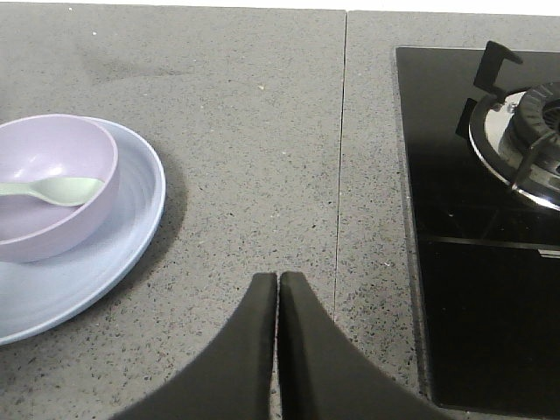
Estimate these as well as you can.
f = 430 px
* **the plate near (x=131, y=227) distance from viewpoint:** 349 mm
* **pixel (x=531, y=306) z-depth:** 296 mm
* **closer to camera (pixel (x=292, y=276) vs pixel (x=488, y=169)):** pixel (x=292, y=276)
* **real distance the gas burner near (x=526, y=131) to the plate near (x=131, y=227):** 343 mm
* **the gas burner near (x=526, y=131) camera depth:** 376 mm
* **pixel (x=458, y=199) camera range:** 362 mm
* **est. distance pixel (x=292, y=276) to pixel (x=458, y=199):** 291 mm
